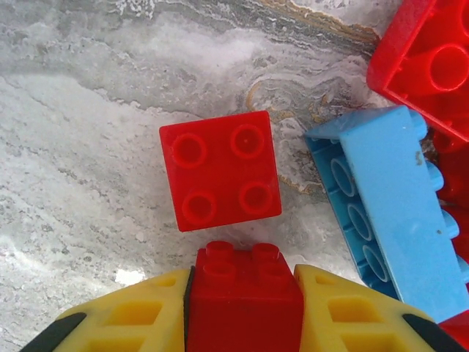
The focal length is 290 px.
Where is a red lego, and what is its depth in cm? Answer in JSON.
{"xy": [246, 296], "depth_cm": 7.4}
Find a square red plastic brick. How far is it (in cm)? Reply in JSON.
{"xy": [220, 158], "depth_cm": 8.2}
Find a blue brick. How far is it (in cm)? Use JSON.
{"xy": [382, 185], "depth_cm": 7.5}
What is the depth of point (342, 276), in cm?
11.3
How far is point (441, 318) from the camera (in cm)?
8.3
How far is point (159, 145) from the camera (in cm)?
10.0
